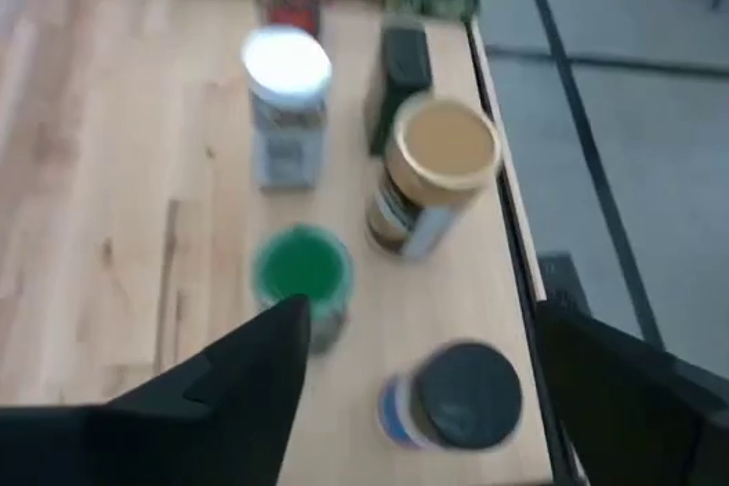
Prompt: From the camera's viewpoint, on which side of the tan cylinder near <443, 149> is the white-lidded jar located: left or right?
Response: left

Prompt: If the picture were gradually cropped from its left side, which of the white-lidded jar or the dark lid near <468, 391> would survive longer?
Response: the dark lid

